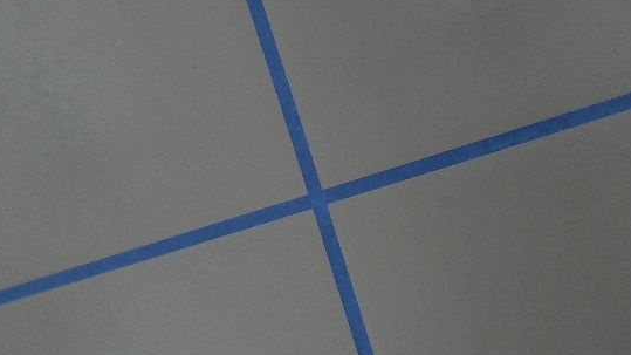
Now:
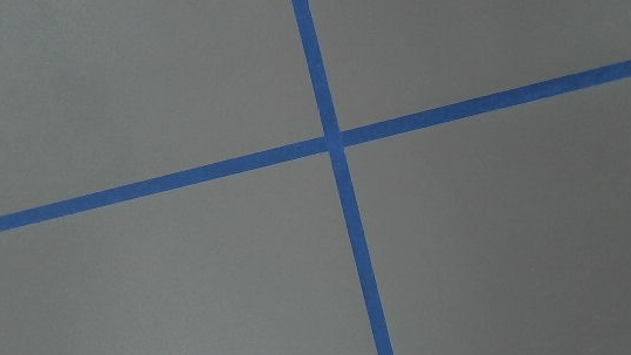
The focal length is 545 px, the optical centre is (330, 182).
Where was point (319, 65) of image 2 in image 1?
[298, 127]
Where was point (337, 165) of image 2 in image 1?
[322, 222]
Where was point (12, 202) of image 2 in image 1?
[11, 276]
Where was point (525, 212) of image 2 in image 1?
[506, 256]
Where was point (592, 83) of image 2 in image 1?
[559, 129]
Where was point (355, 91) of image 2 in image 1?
[334, 150]
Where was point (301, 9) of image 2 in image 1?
[278, 77]
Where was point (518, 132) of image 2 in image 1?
[492, 180]
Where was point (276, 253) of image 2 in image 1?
[269, 311]
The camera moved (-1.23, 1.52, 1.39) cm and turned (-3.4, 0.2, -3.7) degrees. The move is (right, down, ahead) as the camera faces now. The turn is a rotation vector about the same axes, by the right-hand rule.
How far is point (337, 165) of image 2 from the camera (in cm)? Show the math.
Match in image 1: (322, 222)
Lens distortion: small
Without the rotation = (322, 222) rotated by (3.4, -0.2, 3.7) degrees = (319, 189)
Parallax in y = 189 - 165 = 24 px
Pixels from centre = 189 - 182 = 7 px
Depth = (focal length * move down - pixels from centre * move ahead) / parallax = (545 * 1.52 - 7 * 1.39) / 24 = (828.4 - 9.73) / 24 = 818.67 / 24 = 34.1 cm
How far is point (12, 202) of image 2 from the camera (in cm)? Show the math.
Match in image 1: (11, 276)
Lens distortion: small
Without the rotation = (11, 276) rotated by (3.4, -0.2, 3.7) degrees = (6, 223)
Parallax in y = 223 - 202 = 21 px
Pixels from centre = 223 - 182 = 41 px
Depth = (focal length * move down - pixels from centre * move ahead) / parallax = (545 * 1.52 - 41 * 1.39) / 21 = (828.4 - 56.99) / 21 = 771.41 / 21 = 36.7 cm
